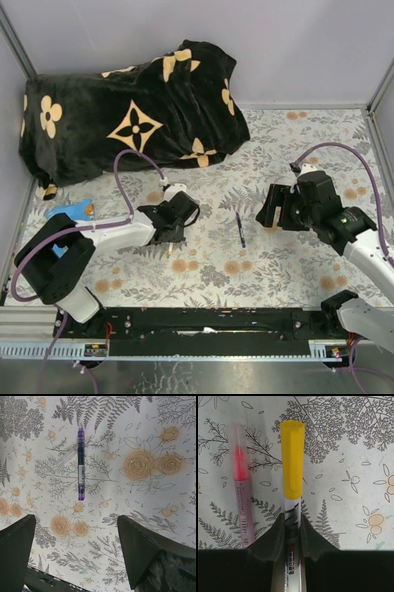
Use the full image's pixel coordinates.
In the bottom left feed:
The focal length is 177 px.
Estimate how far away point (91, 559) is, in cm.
31.1
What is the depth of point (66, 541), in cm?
32.7
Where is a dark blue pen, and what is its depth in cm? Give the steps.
Pixel: (81, 461)
Opposite edges: (80, 426), (81, 500)
Size in the image = √((81 − 80)² + (500 − 426)²) = 74 px
Real size ≈ 11.9 cm
Depth = focal length × real size / size in the image = 177 × 11.9 / 74 = 28.5 cm
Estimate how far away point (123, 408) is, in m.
0.25
